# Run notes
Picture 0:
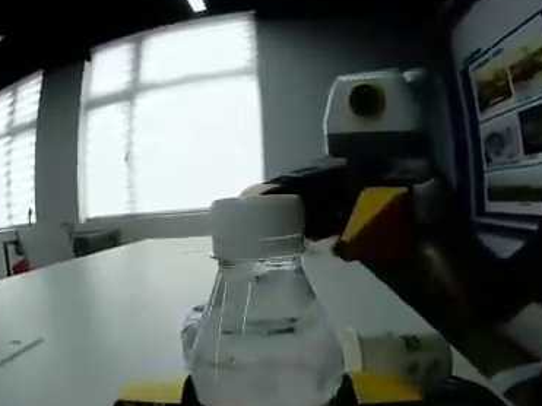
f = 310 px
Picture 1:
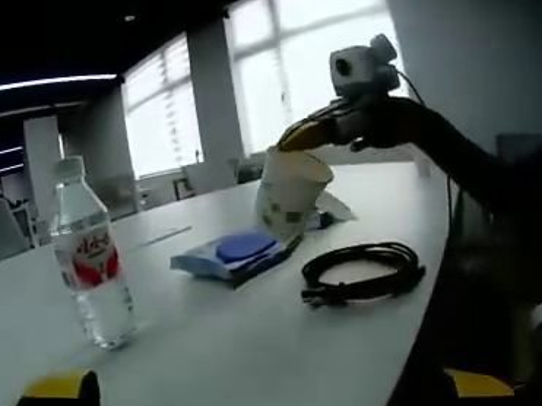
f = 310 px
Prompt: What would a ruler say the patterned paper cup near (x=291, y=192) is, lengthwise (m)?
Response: 0.099 metres

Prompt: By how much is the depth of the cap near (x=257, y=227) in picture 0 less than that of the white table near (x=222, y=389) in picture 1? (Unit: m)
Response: 0.108 metres

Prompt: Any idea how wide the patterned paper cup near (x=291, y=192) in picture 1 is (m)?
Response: 0.060 metres

